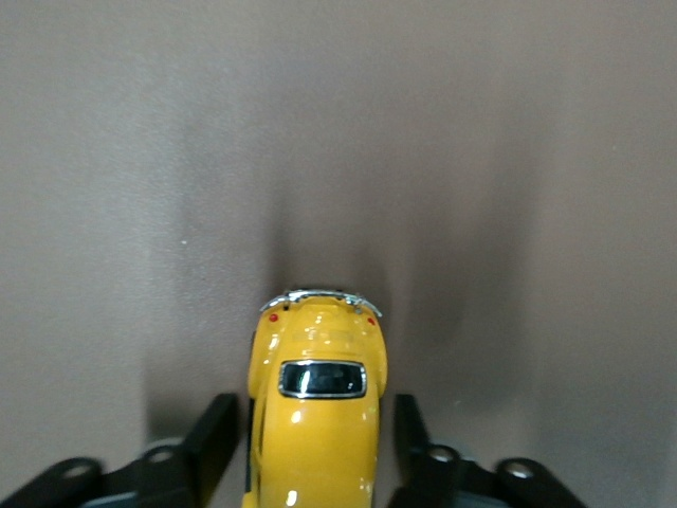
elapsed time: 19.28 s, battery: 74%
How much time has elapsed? 19.28 s
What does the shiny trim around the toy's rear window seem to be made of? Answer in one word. Chrome
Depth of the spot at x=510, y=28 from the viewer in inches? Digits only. 5.9
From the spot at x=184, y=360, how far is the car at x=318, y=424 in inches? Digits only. 2.4
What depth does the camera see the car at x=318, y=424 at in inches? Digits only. 4.4
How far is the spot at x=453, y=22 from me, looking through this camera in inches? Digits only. 5.8
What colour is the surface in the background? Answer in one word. Grey
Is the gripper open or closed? The gripper is open, with its two black jaws apart on either side of the toy car.
